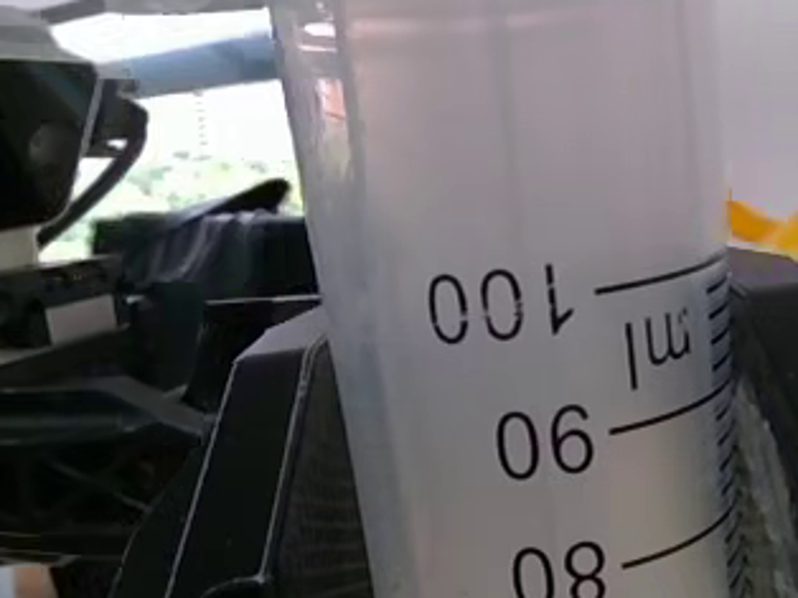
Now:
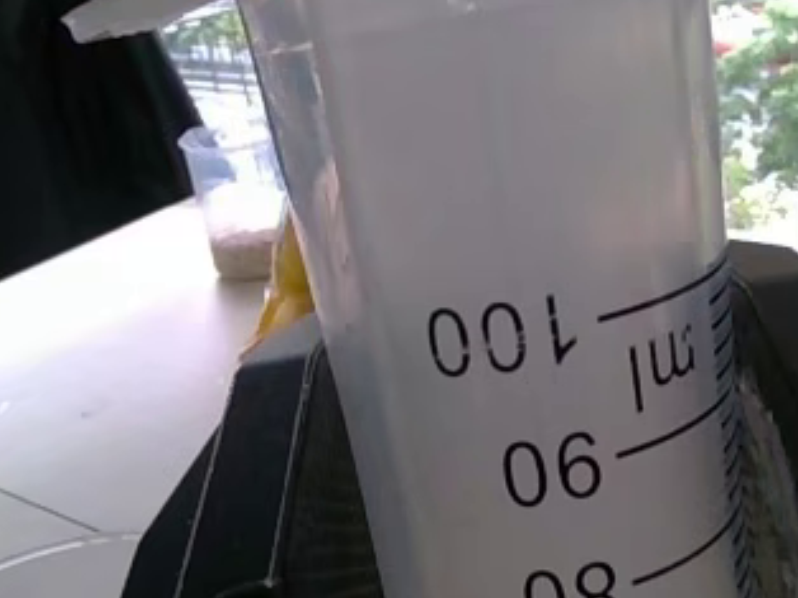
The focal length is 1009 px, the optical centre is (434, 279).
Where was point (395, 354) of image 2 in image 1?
moved
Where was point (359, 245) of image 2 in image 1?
moved
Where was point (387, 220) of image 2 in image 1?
moved
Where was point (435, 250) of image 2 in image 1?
moved
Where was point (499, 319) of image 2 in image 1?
moved
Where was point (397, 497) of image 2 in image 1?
moved
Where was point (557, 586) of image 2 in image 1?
moved
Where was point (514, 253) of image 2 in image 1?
moved
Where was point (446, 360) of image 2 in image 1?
moved
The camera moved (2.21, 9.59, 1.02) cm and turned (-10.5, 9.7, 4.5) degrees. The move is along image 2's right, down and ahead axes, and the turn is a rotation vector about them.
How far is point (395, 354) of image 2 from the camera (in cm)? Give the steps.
Same point in image 1: it moved, so can't triangulate
Estimated depth ≈ 7.6 cm
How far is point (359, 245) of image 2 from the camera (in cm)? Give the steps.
Same point in image 1: it moved, so can't triangulate
Estimated depth ≈ 7.5 cm
